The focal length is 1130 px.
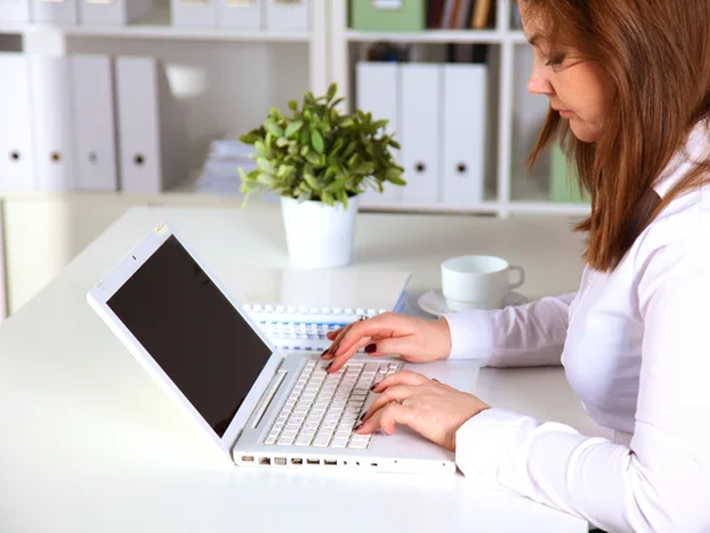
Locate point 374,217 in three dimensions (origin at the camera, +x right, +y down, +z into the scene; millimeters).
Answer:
(37, -90, 2078)

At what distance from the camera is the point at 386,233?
1984 mm

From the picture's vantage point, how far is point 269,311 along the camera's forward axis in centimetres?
150

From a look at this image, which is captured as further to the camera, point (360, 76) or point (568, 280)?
point (360, 76)

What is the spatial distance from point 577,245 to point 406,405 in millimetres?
829

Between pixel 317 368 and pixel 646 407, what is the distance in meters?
0.47

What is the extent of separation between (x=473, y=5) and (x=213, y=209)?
1082mm

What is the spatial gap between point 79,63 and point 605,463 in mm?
2211

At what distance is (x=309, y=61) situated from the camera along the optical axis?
3259 millimetres

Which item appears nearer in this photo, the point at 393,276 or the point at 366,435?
the point at 366,435

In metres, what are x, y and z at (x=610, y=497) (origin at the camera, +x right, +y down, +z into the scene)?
(0.24, 0.22, 1.05)

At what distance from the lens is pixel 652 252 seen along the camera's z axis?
1.10 metres

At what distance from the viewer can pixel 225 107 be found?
332 centimetres

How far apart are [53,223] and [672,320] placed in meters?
2.38

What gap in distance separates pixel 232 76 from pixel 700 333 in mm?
2472

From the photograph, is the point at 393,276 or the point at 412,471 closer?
the point at 412,471

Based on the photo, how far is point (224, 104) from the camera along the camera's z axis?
10.9 ft

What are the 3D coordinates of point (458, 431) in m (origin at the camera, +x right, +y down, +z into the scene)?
(0.11, 0.17, 1.14)

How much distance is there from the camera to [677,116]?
1.10 meters

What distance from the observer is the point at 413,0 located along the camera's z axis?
9.18 feet

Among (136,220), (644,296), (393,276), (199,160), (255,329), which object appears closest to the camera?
(644,296)

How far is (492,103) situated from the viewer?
3.18 meters

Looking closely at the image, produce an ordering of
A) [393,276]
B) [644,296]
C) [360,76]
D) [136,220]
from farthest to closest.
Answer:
[360,76], [136,220], [393,276], [644,296]
